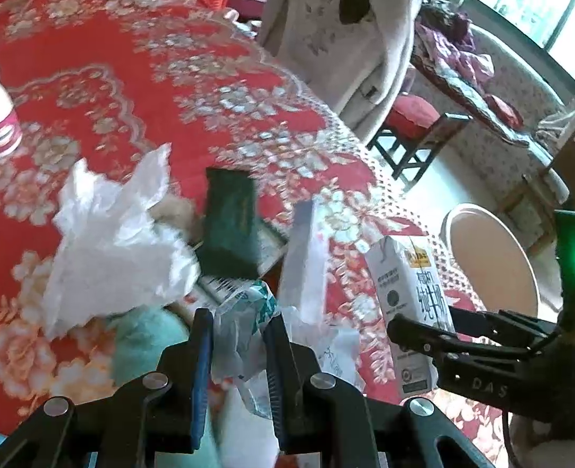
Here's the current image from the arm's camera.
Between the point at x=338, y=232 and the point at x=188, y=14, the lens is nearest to the point at x=338, y=232.
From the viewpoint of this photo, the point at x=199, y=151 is 0.327 m away.
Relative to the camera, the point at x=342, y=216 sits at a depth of 0.337 m.
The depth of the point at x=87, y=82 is 0.347 m.
